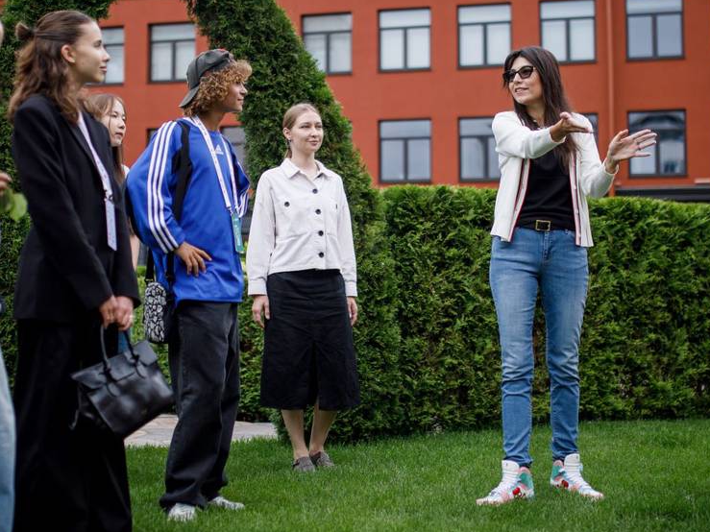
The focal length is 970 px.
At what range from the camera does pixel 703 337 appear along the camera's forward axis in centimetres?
1011

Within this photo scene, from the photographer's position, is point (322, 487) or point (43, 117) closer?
point (43, 117)

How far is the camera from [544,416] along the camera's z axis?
30.8 feet

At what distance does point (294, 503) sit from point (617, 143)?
2606 millimetres

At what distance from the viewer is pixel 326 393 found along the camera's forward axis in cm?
660

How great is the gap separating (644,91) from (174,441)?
26.6 m

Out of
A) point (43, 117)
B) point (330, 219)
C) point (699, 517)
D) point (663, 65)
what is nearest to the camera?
point (43, 117)

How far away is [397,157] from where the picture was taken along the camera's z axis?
3078 centimetres

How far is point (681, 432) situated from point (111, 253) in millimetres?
5904

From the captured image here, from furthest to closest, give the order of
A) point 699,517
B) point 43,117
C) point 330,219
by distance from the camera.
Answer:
point 330,219
point 699,517
point 43,117

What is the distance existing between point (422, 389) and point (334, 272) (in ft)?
7.91

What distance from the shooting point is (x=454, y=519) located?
15.8 ft

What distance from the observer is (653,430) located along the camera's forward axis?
28.2 feet

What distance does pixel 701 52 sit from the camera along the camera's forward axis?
2881cm

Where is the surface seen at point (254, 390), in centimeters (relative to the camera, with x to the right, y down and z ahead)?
(-100, 123, 968)

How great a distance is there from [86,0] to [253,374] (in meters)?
4.02

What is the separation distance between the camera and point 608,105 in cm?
2874

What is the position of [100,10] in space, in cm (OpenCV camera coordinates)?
(-188, -189, 708)

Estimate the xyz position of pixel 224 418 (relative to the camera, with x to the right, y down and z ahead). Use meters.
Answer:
(-0.71, 0.83, 5.29)

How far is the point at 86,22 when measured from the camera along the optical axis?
4.32m

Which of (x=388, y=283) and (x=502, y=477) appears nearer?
(x=502, y=477)

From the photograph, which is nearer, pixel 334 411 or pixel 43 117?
pixel 43 117

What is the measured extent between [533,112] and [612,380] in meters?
4.77
